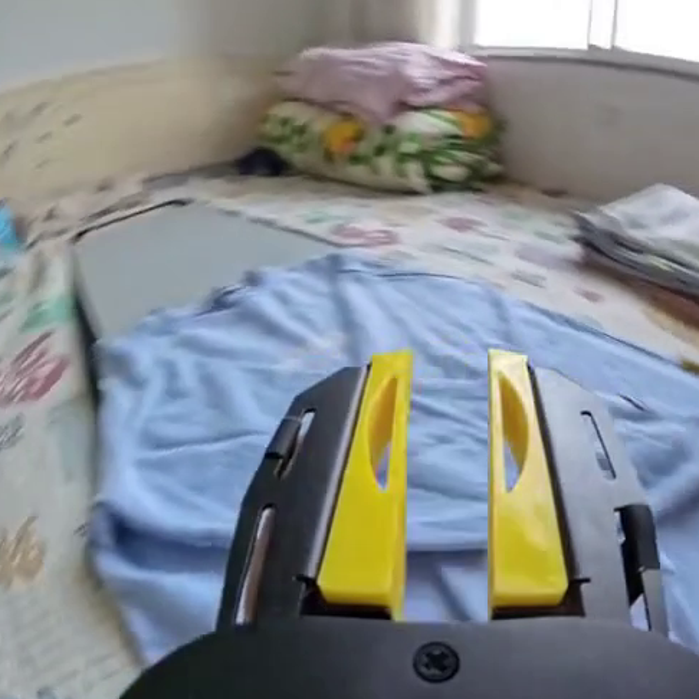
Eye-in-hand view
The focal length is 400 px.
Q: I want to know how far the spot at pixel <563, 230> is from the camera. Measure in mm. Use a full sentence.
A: The z-distance from the camera to the spot at pixel <563, 230> is 1415 mm.
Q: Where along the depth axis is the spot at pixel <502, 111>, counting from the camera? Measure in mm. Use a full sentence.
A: Relative to the camera, the spot at pixel <502, 111> sits at a depth of 2162 mm.
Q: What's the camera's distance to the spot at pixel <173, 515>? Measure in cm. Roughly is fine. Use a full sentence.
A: Measured from the camera, the spot at pixel <173, 515> is 43 cm away.
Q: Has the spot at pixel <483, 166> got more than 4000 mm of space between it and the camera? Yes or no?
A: No
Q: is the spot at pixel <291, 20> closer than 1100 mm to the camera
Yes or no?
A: No
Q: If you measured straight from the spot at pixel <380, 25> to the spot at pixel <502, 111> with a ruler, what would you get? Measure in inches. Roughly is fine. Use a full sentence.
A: The 3D distance between the spot at pixel <380, 25> and the spot at pixel <502, 111> comes to 45 in.
